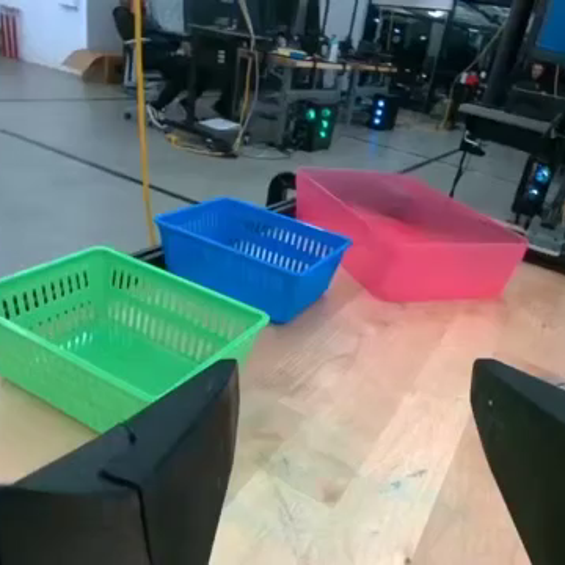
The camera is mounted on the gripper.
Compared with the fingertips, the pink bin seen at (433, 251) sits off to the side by 108 mm right.
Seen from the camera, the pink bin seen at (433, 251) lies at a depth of 479 mm.
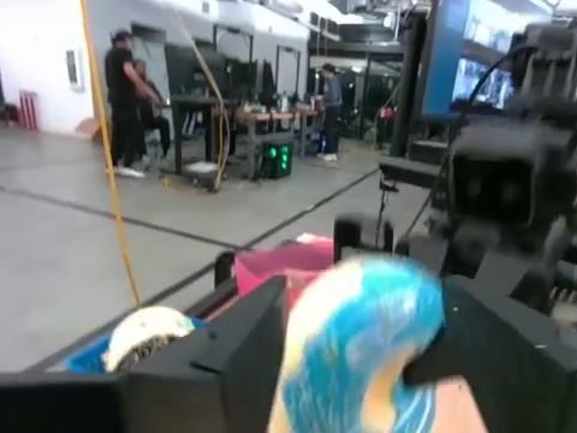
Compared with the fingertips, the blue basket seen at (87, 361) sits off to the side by 230 mm left.
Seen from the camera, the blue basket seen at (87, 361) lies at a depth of 349 mm.
